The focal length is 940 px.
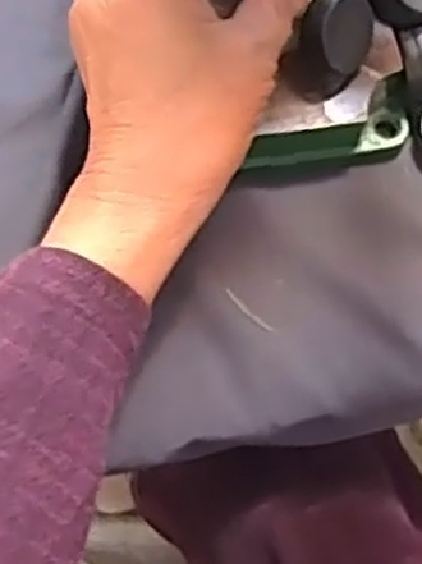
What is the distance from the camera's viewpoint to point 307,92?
38.6 centimetres

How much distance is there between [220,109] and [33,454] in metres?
0.13

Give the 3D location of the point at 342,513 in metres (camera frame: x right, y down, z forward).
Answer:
(0.056, 0.099, 0.433)

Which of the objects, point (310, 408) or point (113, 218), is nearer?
point (113, 218)

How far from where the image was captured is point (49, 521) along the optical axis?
305mm

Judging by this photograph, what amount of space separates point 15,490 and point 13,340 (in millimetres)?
45

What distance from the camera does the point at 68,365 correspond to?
30.1 centimetres

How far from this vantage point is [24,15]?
0.42 m

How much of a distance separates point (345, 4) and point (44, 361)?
0.18 metres

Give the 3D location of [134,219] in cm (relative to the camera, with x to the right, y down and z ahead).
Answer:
(-2.5, -2.1, 30.9)

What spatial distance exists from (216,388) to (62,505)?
95 millimetres

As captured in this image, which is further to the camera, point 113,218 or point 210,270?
point 210,270

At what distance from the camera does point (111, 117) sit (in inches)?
12.81

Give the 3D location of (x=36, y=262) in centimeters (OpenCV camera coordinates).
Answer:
(-5.8, -0.6, 31.2)

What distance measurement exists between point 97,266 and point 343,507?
0.616ft

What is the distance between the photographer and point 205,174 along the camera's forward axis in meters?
0.32

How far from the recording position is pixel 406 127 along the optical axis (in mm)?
412

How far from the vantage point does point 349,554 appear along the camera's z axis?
1.425 feet

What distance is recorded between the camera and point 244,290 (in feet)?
1.28

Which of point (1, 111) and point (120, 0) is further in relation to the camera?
point (1, 111)

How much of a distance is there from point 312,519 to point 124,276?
0.563 ft
